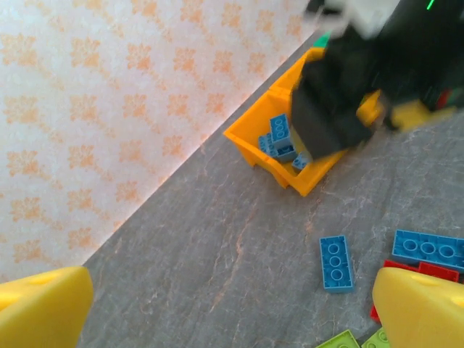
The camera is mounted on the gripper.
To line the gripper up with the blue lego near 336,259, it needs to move 0.126 metres to the right.
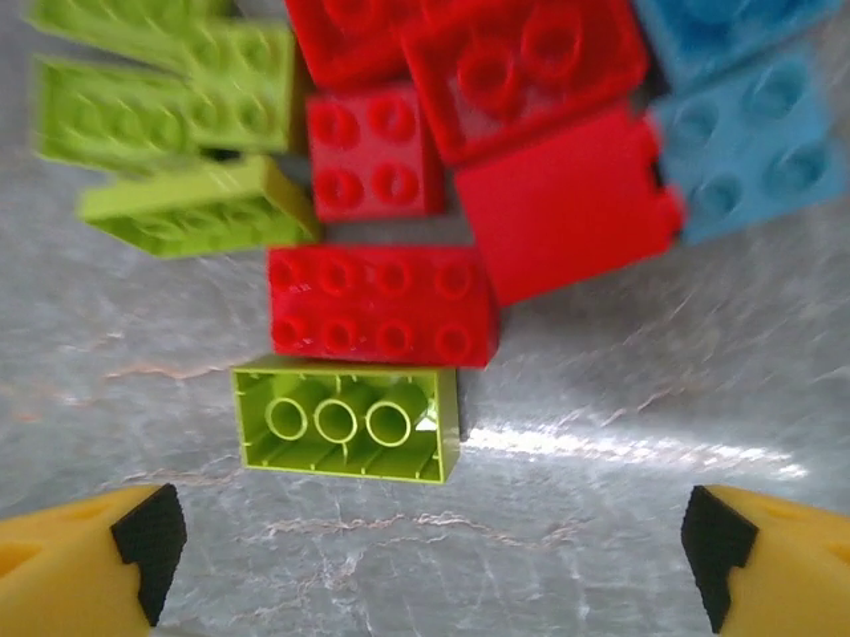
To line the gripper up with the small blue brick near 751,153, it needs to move 0.068 metres to the right.
